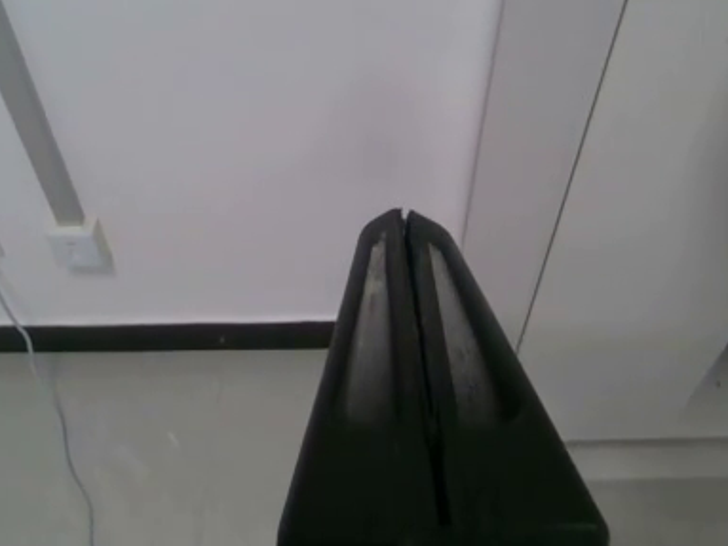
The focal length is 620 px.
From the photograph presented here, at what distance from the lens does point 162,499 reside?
98.6 cm

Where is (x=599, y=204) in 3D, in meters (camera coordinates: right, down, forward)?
(0.208, -0.061, 0.554)

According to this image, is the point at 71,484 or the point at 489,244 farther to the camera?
the point at 71,484

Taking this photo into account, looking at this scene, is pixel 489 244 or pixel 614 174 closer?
pixel 614 174

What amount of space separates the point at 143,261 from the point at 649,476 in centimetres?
89.4

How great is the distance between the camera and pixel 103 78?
2.510 feet

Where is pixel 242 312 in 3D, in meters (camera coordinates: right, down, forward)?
(-0.216, 0.070, 1.098)

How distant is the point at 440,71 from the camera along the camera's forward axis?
0.780m

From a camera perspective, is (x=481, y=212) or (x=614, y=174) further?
(x=481, y=212)

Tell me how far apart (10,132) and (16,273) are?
11.33 inches

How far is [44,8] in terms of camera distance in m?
0.699

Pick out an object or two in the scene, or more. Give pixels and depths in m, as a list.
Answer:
- cabinet [660,195]: 0.553 m

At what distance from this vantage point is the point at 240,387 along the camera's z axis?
3.642 feet

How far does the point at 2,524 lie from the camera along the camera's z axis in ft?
3.138

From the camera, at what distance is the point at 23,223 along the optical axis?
93.0cm

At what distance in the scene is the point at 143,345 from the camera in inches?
44.81

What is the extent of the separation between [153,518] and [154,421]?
16.5cm

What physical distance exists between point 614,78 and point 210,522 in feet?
2.775
